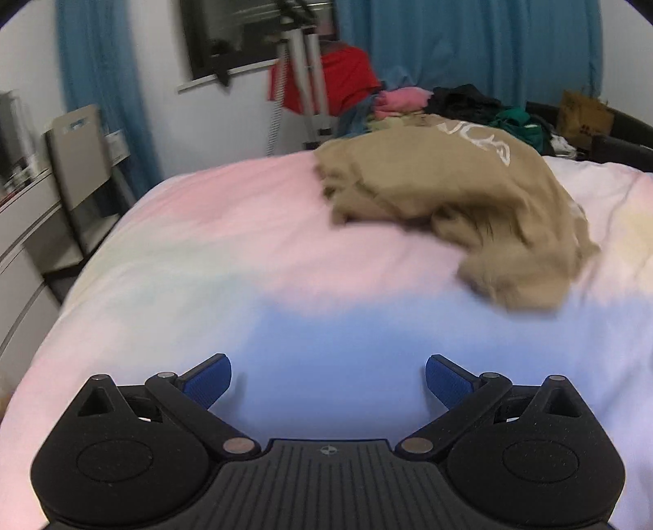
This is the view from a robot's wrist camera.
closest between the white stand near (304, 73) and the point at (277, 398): the point at (277, 398)
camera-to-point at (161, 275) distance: 10.4 in
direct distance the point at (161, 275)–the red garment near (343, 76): 39.8 in
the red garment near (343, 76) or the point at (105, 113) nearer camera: the red garment near (343, 76)
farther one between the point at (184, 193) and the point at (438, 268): the point at (184, 193)
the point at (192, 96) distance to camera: 47.9 in
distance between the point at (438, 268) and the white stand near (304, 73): 31.7 in
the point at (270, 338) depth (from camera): 8.0 in
